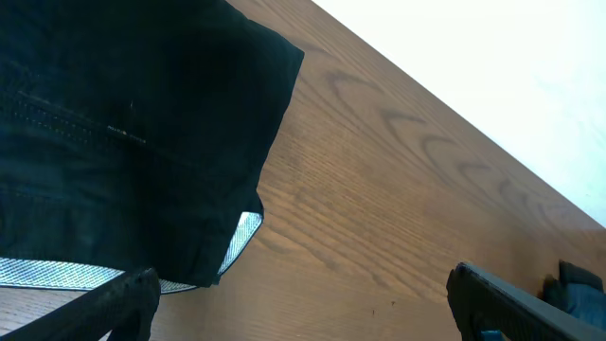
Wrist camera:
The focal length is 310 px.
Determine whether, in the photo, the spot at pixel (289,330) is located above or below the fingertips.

Below

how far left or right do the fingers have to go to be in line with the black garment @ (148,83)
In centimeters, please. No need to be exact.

Left: 12 cm

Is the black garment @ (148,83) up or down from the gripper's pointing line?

Up

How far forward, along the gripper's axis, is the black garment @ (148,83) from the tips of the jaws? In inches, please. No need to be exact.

7 in

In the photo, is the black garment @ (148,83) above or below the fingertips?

Above

